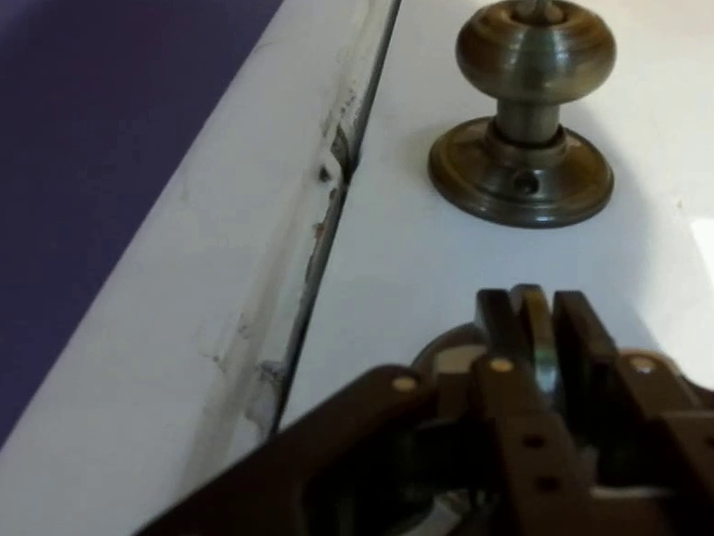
Measured from the camera, the farther of point <99, 364> and the knob at pixel <537, 57> is the knob at pixel <537, 57>.
The camera sees point <357, 323> at a depth of 20 centimeters.
Comparing point <572, 245> with point <359, 48>, the nearer to the camera is point <572, 245>.
From the viewpoint of this photo, point <312, 89> is 26 centimeters away.
Between point <708, 461> and point <36, 508>, the one lying at greater depth is point <36, 508>.
